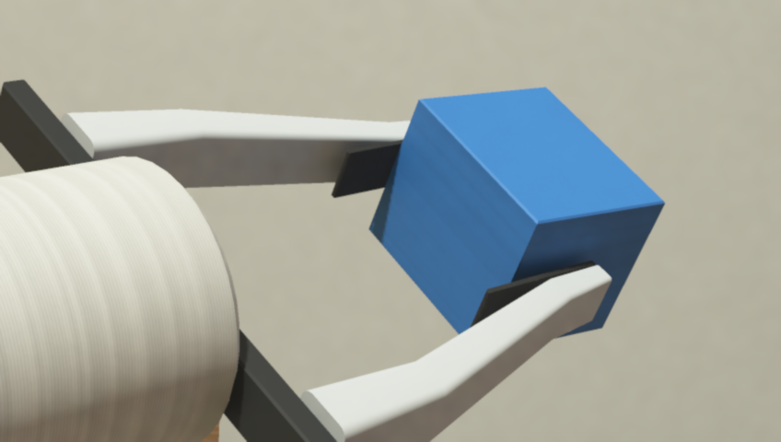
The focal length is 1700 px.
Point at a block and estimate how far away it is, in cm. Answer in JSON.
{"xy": [508, 200], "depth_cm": 37.3}
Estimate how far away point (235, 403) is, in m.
0.323
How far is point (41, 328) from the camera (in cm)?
28.7
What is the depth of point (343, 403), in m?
0.315
